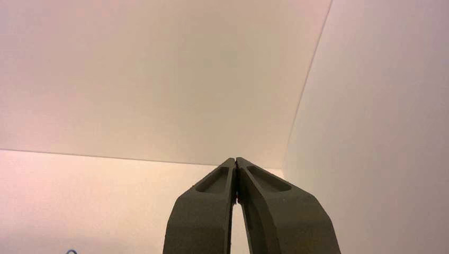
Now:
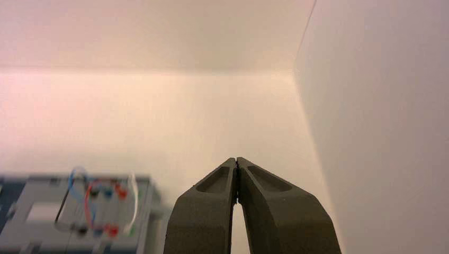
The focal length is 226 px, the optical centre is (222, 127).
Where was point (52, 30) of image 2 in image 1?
[80, 117]
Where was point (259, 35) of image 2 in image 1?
[252, 130]
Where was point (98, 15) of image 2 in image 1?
[121, 108]
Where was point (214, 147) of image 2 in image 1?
hidden
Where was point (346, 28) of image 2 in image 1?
[322, 129]
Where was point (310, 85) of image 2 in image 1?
[299, 175]
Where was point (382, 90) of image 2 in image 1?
[357, 182]
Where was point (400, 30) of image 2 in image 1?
[361, 135]
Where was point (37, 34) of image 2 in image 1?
[67, 119]
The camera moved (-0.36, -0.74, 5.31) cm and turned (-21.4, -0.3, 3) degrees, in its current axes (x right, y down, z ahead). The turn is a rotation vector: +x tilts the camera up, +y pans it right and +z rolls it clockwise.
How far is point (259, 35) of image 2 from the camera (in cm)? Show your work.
Same point in image 1: (252, 130)
Lens distortion: small
Without the rotation = (252, 130) rotated by (21.4, 0.3, -3) degrees = (253, 40)
Disparity in x = 253 - 259 = -6 px, too small to triangulate
Depth by eye: about 49.6 cm
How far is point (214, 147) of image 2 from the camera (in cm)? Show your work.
Same point in image 1: hidden, so can't triangulate
Depth by eye: about 46.4 cm
